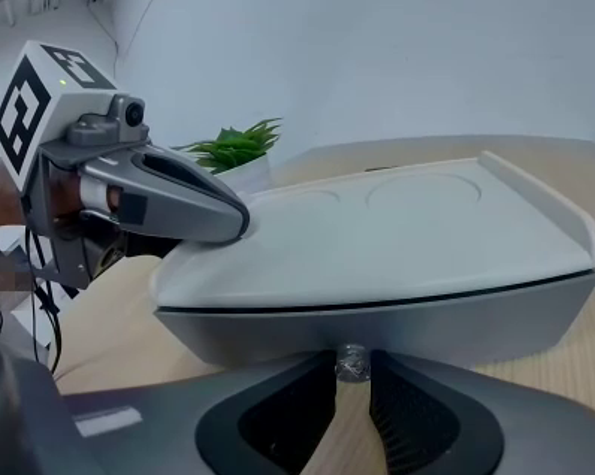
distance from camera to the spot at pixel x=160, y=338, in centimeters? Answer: Approximately 23.7 cm.
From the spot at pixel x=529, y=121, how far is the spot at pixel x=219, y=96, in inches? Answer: Approximately 56.1 in.
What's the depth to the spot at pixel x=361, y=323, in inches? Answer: Approximately 3.8 in.
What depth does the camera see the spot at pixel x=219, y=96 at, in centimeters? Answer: Approximately 117.5 cm.
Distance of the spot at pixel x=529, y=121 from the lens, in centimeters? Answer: Approximately 38.9 cm.
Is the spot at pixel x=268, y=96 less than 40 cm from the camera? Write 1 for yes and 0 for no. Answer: 0
